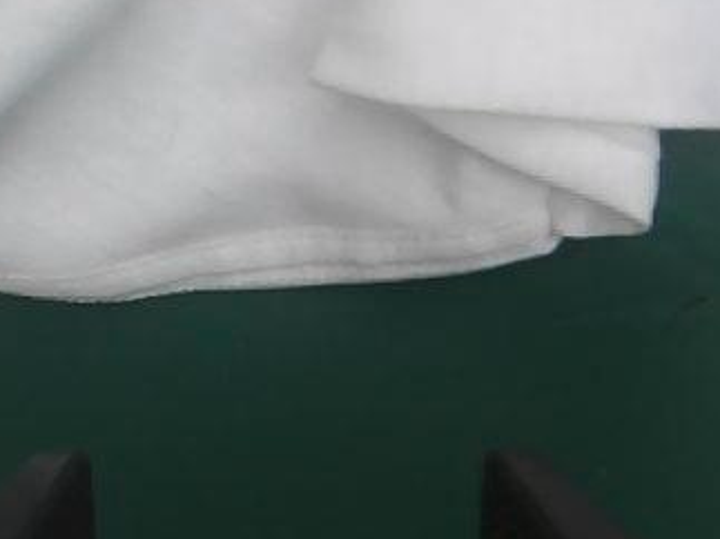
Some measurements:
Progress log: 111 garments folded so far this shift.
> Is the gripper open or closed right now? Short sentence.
The gripper is open.
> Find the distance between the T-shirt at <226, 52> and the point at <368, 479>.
Looks like 8.0 cm.
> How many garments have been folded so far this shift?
111 garments
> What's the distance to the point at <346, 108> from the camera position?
I'd say 18.1 cm.
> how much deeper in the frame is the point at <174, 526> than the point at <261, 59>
2.8 cm more distance.
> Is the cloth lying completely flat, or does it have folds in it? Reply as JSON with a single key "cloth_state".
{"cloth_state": "has folds"}
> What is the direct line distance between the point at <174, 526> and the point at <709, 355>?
About 10.1 cm.
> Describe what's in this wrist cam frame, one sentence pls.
A piece of white fabric with a stitched hem lies partly folded over on a dark green surface, with two dark, blurry gripper fingers at the bottom corners.
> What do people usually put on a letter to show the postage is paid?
A postage stamp
